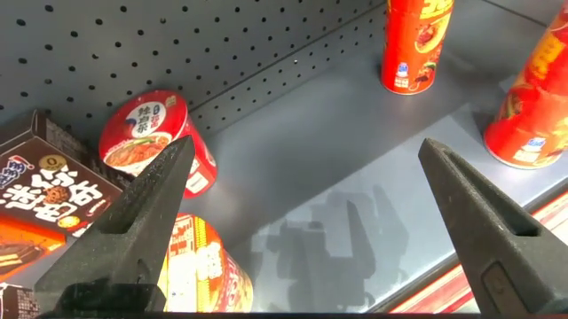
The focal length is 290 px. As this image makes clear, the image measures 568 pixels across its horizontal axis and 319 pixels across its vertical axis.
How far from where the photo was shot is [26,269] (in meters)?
0.357

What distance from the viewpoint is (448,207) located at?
0.334ft

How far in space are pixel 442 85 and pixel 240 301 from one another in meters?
0.351

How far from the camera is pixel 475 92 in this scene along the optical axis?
0.367m

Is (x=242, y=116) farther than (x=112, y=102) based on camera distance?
Yes

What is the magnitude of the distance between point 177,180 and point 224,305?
0.139 metres

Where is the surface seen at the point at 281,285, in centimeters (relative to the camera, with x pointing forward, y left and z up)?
(28.5, 0.2, -11.9)

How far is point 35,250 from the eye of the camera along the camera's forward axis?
1.128 feet

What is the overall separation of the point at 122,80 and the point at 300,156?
0.700ft

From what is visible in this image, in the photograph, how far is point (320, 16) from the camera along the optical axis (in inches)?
14.57

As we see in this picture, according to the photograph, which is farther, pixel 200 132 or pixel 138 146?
pixel 200 132

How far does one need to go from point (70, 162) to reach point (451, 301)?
381 mm

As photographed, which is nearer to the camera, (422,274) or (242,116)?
(422,274)

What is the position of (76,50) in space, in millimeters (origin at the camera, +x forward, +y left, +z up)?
(271, 190, 103)

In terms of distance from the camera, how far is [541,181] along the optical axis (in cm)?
29.0

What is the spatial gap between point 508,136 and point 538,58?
7.9 centimetres

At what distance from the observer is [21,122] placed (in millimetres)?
277

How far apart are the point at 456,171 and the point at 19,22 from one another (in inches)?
12.95

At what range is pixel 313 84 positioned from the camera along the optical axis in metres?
0.430

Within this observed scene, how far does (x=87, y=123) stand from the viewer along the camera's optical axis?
0.322 meters

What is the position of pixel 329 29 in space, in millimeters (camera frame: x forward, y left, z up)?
(388, -60, 175)
